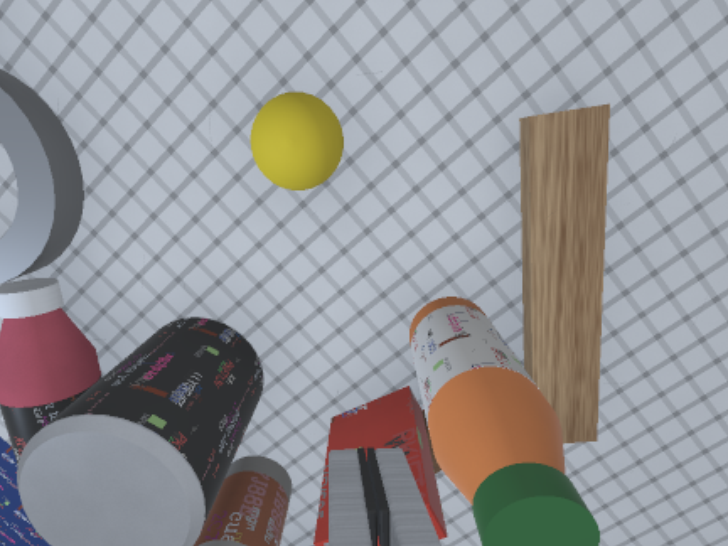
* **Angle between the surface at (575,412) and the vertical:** 90°
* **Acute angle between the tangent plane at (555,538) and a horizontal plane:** 0°
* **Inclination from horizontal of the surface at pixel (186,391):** 90°
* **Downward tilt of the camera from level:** 75°
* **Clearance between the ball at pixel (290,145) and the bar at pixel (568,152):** 0.085 metres
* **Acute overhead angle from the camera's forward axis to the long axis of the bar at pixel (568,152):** 9°
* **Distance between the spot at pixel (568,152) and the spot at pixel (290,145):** 0.128 metres
